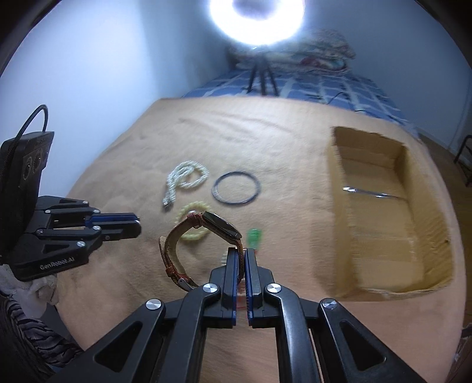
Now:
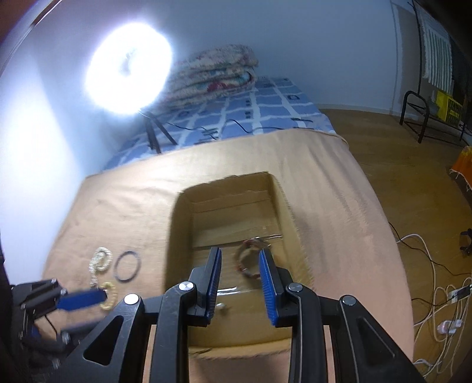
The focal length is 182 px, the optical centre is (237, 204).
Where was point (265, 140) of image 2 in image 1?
[374, 122]
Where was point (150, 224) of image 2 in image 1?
[271, 151]
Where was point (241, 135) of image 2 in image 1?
[349, 109]
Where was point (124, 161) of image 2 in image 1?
[211, 95]
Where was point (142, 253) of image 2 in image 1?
[262, 178]
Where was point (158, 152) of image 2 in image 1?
[263, 95]
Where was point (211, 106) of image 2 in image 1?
[305, 77]
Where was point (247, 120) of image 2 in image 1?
[347, 101]
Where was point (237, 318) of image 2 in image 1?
[385, 265]
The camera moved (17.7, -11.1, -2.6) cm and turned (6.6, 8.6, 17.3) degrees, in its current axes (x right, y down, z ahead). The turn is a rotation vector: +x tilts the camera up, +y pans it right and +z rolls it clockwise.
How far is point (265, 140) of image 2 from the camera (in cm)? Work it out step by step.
Same point in image 1: (374, 122)
Lens distortion: too large to triangulate
Estimated depth ~ 48.2 cm
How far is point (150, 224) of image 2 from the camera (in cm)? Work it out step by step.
Same point in image 1: (271, 151)
Lens distortion: too large to triangulate
Estimated depth ~ 36.5 cm
